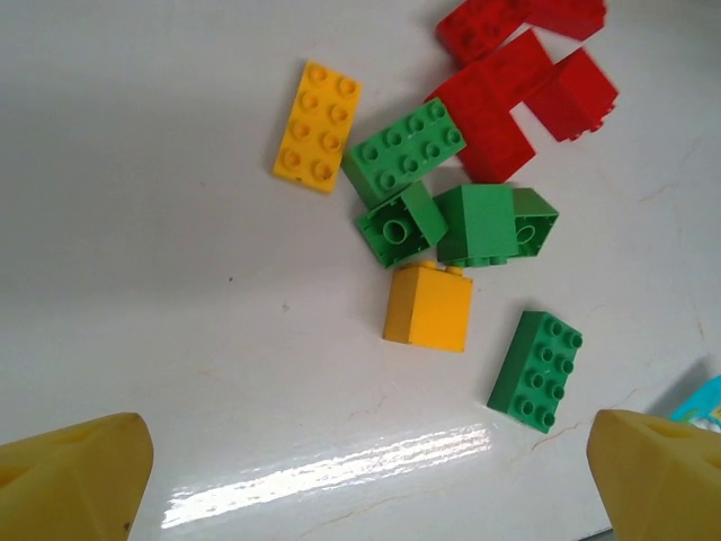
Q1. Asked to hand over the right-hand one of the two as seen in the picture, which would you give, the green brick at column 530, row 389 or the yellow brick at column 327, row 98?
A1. The green brick.

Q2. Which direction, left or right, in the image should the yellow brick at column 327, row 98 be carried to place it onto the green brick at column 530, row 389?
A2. Right.

